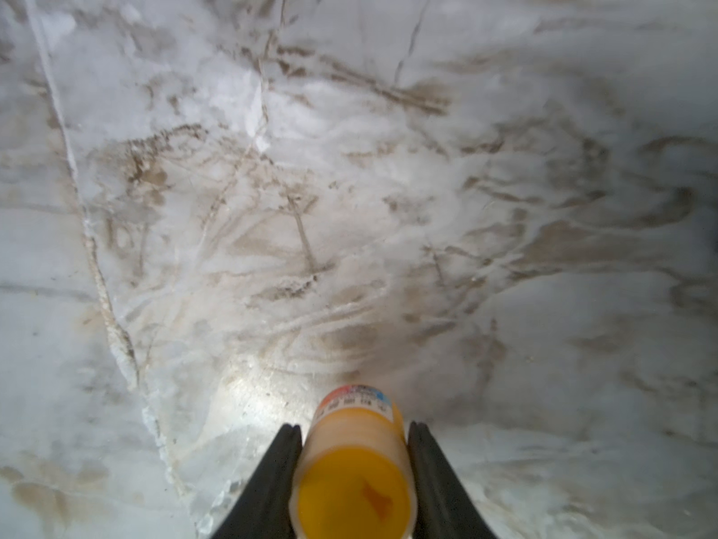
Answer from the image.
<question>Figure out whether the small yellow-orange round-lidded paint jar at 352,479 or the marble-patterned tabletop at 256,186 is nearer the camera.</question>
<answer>the small yellow-orange round-lidded paint jar</answer>
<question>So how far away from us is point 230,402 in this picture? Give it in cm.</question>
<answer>13.1 cm</answer>
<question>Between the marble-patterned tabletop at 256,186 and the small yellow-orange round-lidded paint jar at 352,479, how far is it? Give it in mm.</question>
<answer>110 mm</answer>
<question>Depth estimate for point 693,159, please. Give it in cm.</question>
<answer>11.8 cm</answer>
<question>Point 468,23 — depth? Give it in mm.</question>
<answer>126 mm</answer>
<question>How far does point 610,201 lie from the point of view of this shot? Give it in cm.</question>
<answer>12.0 cm</answer>
